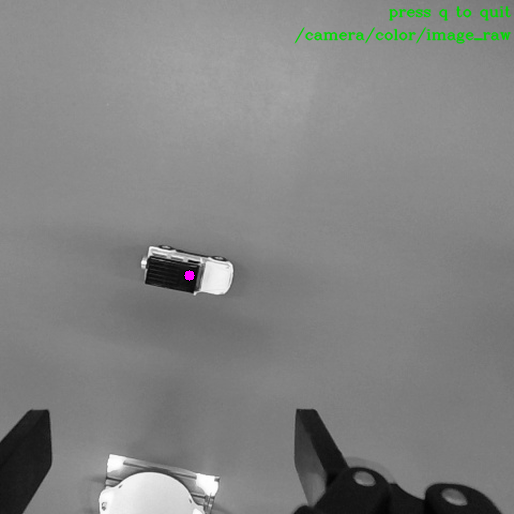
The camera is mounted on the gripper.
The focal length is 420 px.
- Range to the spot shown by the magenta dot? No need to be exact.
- The spot shown by the magenta dot sits about 58 cm away.
